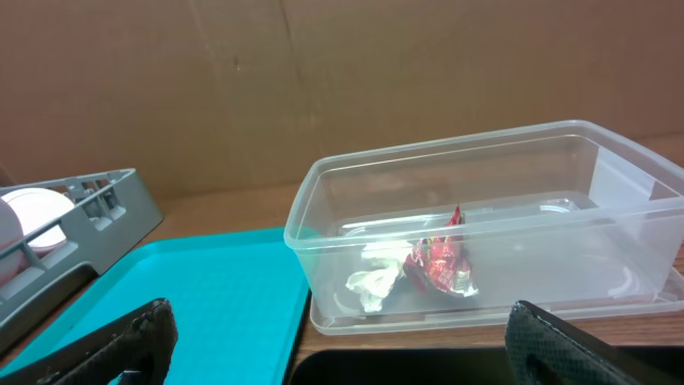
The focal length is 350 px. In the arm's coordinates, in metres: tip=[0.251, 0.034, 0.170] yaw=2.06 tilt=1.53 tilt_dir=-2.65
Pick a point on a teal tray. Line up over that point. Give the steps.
Teal tray: pixel (229, 278)
Spot straight below the gripper: below the image
Gap right in the image ≈ -0.178 m
Gap up in the image ≈ 0.264 m
Image right, in the arm's axes = (cos(yaw), sin(yaw)) = (cos(2.06), sin(2.06)) = (-0.470, 0.883)
Image up, in the arm's axes = (-sin(yaw), cos(yaw)) = (-0.883, -0.470)
Move = gap right × image right + gap up × image up = -0.178 × (-0.470, 0.883) + 0.264 × (-0.883, -0.470) = (-0.149, -0.281) m
Target = tip + move = (0.251, 0.034) + (-0.149, -0.281) = (0.102, -0.247) m
Distance to move = √((-0.149)² + (-0.281)²) = 0.318 m
Lined up before the move (within 0.02 m)? 0.318 ≥ 0.02, so no
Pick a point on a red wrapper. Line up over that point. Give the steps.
Red wrapper: pixel (438, 263)
Spot straight below the gripper: below the image
Gap right in the image ≈ 0.057 m
Gap up in the image ≈ 0.154 m
Image right, in the arm's axes = (cos(yaw), sin(yaw)) = (cos(2.06), sin(2.06)) = (-0.470, 0.883)
Image up, in the arm's axes = (-sin(yaw), cos(yaw)) = (-0.883, -0.470)
Move = gap right × image right + gap up × image up = 0.057 × (-0.470, 0.883) + 0.154 × (-0.883, -0.470) = (-0.163, -0.022) m
Target = tip + move = (0.251, 0.034) + (-0.163, -0.022) = (0.088, 0.012) m
Distance to move = √((-0.163)² + (-0.022)²) = 0.164 m
Lined up before the move (within 0.02 m)? 0.164 ≥ 0.02, so no
